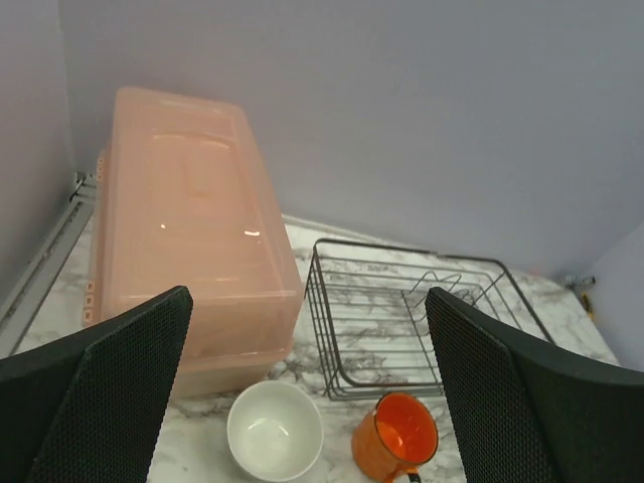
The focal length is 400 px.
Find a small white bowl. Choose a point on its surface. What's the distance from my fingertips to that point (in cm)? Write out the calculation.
Where the fingertips would meet: pixel (307, 296), depth: about 14.9 cm
Small white bowl: pixel (276, 432), depth: about 50.9 cm
Ahead = object depth - fingertip depth = 50.9 - 14.9 = 36.0 cm
Right of the fingertips: about -5.7 cm
Down from the fingertips: about 22.2 cm
Distance = sqrt(ahead^2 + right^2 + down^2) = sqrt(36.0^2 + (-5.7)^2 + 22.2^2) = 42.7 cm
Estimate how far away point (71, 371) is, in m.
0.081
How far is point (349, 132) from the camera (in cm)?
70.6
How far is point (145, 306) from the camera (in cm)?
12.3
